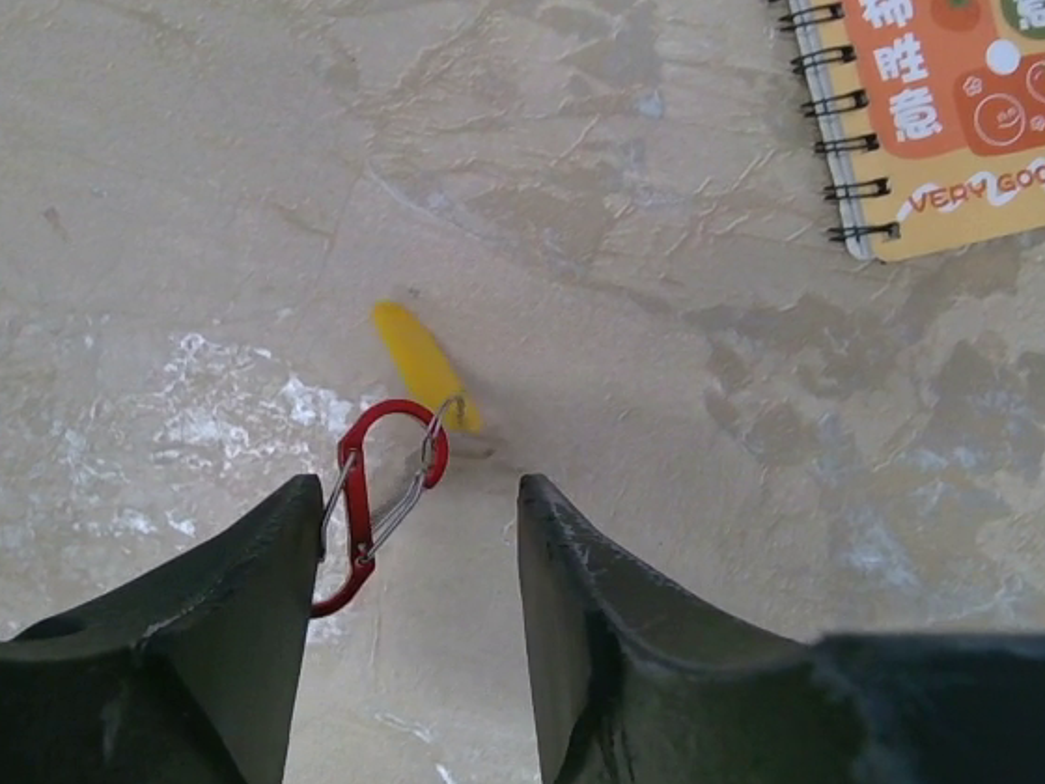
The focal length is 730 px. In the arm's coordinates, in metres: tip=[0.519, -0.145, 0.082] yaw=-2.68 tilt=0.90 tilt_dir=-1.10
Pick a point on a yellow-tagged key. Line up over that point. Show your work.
Yellow-tagged key: pixel (422, 363)
Where the gripper would land: (428, 470)
Offset right in the picture ≈ -0.002 m
Offset up in the picture ≈ 0.030 m
Picture right, in the arm's axes = (cos(yaw), sin(yaw)) = (cos(-2.68), sin(-2.68)) = (-0.895, -0.445)
Picture up, in the arm's axes = (-sin(yaw), cos(yaw)) = (0.445, -0.895)
Move = offset right · picture right + offset up · picture up = -0.002 · (-0.895, -0.445) + 0.030 · (0.445, -0.895) = (0.015, -0.026) m
New position = tip + move = (0.519, -0.145) + (0.015, -0.026) = (0.534, -0.171) m
Length of the move = √(0.015² + (-0.026)²) = 0.030 m
Lined up before the move (within 0.02 m)? 0.030 ≥ 0.02, so no
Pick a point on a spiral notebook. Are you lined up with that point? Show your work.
Spiral notebook: pixel (945, 83)
Where the gripper would land: (428, 470)
Offset right in the picture ≈ 0.143 m
Offset up in the picture ≈ 0.109 m
Picture right, in the arm's axes = (cos(yaw), sin(yaw)) = (cos(-2.68), sin(-2.68)) = (-0.895, -0.445)
Picture up, in the arm's axes = (-sin(yaw), cos(yaw)) = (0.445, -0.895)
Move = offset right · picture right + offset up · picture up = 0.143 · (-0.895, -0.445) + 0.109 · (0.445, -0.895) = (-0.079, -0.161) m
New position = tip + move = (0.519, -0.145) + (-0.079, -0.161) = (0.440, -0.306) m
Length of the move = √((-0.079)² + (-0.161)²) = 0.179 m
Lined up (within 0.02 m)? 0.179 ≥ 0.02, so no
